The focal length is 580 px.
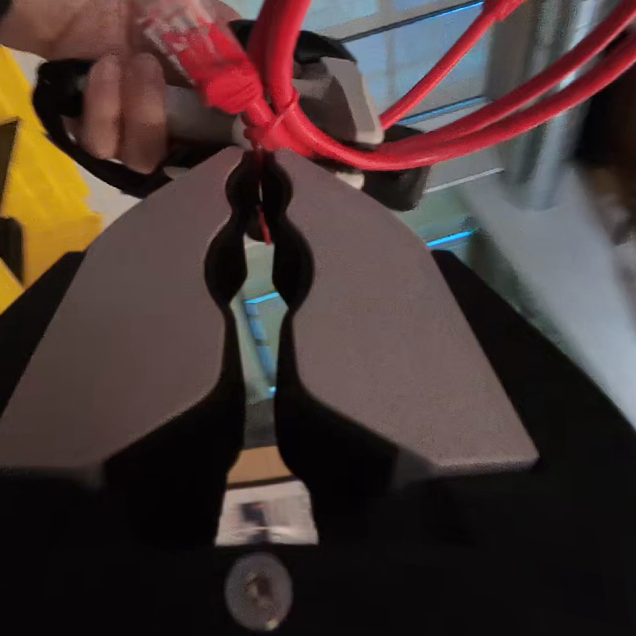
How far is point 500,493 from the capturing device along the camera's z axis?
7.0 centimetres

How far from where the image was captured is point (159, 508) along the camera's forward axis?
7.8 cm

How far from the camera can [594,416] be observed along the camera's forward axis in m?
0.077

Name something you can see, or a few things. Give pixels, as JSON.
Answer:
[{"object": "red tie", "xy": [261, 212]}]

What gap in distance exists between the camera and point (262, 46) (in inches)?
4.54

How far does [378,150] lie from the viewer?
17.4 centimetres

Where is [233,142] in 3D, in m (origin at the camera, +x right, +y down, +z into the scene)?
(-0.034, -0.072, 0.219)

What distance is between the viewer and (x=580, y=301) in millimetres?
3315

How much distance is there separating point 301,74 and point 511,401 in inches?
6.05

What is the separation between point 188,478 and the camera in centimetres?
7.7

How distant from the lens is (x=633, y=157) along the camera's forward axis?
3706 mm

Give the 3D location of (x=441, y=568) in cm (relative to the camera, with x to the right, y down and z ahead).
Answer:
(1.0, 2.1, 5.9)
